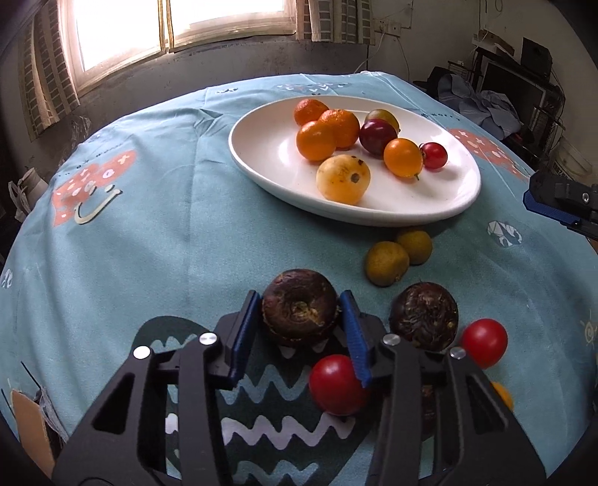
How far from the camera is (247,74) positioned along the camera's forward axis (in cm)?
80.4

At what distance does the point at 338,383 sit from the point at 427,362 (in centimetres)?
3.7

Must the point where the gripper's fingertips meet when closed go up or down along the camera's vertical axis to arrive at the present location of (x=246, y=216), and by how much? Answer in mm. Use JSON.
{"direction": "up", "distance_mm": 50}

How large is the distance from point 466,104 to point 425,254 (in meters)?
1.064

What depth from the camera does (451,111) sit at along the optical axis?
347 millimetres

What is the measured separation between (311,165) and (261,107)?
0.115m

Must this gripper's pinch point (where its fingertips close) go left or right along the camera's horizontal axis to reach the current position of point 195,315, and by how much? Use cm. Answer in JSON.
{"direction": "left", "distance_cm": 6.0}

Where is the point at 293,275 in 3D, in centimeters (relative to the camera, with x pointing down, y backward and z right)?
(1.9, -11.4, -0.3)

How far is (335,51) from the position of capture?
797 mm

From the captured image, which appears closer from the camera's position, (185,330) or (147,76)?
(185,330)

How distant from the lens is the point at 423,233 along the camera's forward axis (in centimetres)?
13.6

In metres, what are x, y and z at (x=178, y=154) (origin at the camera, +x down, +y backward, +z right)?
(-0.096, -0.229, -0.140)

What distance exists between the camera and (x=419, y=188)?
0.188 m

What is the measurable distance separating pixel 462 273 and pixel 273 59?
1059 millimetres

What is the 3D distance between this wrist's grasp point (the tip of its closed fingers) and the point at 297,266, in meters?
0.021

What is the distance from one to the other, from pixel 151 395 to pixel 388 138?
0.822 ft

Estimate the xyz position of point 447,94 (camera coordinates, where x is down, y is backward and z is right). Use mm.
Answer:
(-671, -756, 700)

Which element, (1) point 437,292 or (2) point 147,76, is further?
(2) point 147,76

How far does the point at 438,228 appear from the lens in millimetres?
159

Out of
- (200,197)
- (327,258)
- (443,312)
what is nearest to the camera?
(443,312)

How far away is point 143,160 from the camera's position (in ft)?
0.727

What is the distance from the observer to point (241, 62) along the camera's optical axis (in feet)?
2.462

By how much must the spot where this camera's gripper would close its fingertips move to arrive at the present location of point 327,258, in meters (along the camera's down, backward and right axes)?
(-0.021, -0.016, 0.018)

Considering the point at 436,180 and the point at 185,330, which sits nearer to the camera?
the point at 185,330

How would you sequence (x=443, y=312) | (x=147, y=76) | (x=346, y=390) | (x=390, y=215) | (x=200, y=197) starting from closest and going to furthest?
1. (x=346, y=390)
2. (x=443, y=312)
3. (x=390, y=215)
4. (x=200, y=197)
5. (x=147, y=76)

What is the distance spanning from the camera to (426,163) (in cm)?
20.2
